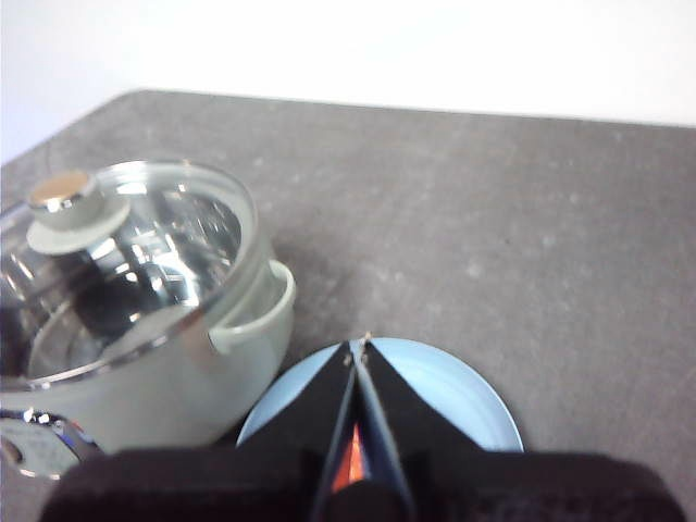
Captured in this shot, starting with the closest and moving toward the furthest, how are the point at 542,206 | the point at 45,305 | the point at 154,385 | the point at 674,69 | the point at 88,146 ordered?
the point at 154,385 < the point at 45,305 < the point at 542,206 < the point at 674,69 < the point at 88,146

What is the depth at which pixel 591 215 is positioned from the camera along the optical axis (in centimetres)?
52.8

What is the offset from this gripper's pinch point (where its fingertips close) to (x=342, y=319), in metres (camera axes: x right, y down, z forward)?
(-0.014, 0.031, 0.333)

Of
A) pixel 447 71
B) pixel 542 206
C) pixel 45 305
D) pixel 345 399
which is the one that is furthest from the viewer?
pixel 447 71

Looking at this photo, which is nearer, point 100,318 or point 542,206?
point 100,318

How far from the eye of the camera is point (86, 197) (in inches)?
12.57

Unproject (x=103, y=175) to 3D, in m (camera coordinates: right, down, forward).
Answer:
(-0.222, -0.074, 0.433)

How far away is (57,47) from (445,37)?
79.1 cm

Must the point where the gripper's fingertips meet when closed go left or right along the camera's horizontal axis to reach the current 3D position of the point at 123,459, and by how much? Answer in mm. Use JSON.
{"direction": "left", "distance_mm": 26}

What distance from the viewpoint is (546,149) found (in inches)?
24.98

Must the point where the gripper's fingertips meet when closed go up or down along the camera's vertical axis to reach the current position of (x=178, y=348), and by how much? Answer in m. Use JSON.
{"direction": "down", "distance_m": 0.029}

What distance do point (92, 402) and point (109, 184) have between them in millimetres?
218

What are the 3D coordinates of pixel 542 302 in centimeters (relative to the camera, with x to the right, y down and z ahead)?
(16.9, 4.0, 44.9)

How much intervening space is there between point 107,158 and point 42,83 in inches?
17.79

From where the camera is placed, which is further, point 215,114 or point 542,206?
point 215,114

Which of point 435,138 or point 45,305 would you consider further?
point 435,138

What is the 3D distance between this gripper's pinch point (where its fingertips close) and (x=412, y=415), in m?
0.045

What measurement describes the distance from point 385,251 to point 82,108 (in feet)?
2.899

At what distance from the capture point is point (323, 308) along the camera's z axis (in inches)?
18.91

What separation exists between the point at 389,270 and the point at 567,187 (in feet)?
0.778

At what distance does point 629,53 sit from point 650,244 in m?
0.277

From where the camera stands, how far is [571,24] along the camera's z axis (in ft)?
2.021

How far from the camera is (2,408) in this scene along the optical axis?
28.0cm

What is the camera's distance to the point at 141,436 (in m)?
0.321

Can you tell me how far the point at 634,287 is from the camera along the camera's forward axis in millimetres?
447

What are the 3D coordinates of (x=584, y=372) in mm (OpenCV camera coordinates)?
(181, 90, 392)

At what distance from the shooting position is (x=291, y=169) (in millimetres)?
682
